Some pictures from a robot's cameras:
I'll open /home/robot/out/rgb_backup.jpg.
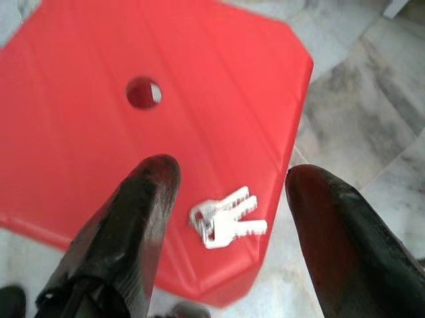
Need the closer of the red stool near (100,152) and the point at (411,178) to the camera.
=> red stool near (100,152)
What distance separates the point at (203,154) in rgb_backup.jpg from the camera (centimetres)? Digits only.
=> 22.0
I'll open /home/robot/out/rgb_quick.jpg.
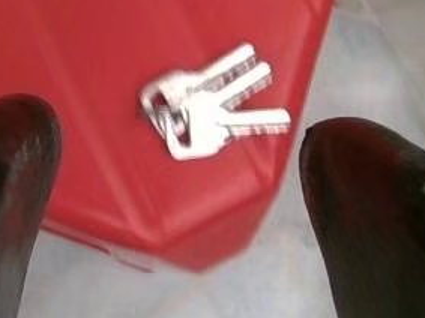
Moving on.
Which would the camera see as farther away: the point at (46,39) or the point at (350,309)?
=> point at (46,39)
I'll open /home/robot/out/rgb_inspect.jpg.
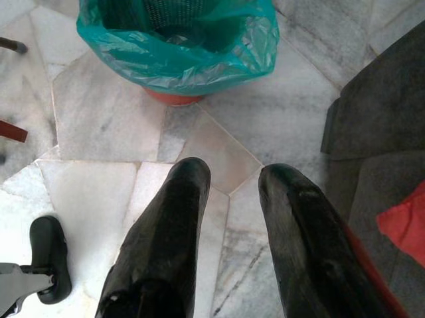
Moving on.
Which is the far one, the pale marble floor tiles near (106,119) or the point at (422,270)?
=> pale marble floor tiles near (106,119)
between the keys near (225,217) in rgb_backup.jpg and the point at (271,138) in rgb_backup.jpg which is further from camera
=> point at (271,138) in rgb_backup.jpg
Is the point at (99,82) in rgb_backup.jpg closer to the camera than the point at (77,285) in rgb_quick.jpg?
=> yes
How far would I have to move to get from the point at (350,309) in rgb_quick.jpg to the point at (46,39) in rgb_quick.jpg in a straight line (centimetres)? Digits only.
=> 17.0
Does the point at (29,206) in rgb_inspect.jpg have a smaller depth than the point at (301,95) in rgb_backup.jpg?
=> no
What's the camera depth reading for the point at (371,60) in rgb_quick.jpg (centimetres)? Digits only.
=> 70.9
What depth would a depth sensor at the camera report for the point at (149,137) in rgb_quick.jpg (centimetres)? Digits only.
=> 22.2
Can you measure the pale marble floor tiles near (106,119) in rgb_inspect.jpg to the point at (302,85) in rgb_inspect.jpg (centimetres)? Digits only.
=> 51.0
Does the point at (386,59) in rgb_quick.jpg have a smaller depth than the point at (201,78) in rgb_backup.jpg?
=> no
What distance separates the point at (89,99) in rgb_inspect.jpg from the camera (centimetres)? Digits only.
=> 64.9
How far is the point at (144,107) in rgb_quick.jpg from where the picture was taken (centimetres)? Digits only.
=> 22.3
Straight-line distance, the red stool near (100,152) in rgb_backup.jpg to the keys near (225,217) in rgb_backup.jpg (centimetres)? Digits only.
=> 11.1
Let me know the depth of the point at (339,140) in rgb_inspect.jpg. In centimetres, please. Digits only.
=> 58.7
